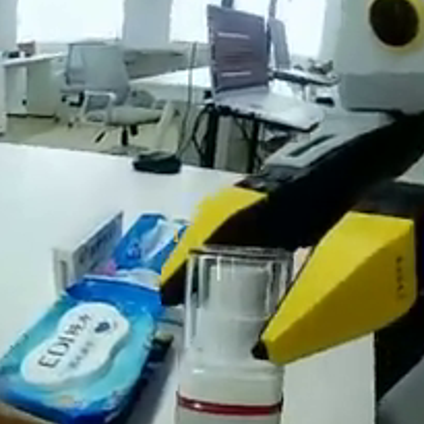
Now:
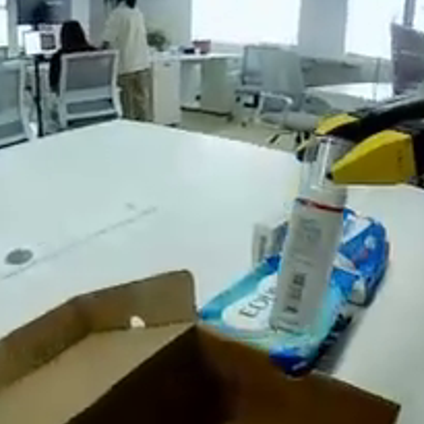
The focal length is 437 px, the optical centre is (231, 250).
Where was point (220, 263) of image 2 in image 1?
[17, 303]
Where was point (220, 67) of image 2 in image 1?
[45, 68]
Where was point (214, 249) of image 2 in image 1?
[17, 281]
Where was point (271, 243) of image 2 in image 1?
[73, 268]
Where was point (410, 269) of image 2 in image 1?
hidden
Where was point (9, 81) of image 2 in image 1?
out of view
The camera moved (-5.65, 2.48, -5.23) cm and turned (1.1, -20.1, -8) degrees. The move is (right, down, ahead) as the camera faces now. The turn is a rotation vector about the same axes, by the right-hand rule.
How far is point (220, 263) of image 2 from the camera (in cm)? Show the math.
Same point in image 1: (17, 303)
Lens distortion: too large to triangulate
Depth by eye ≈ 55.4 cm
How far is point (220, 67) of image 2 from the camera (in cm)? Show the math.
Same point in image 1: (45, 68)
Lens distortion: too large to triangulate
Depth by eye ≈ 446.5 cm
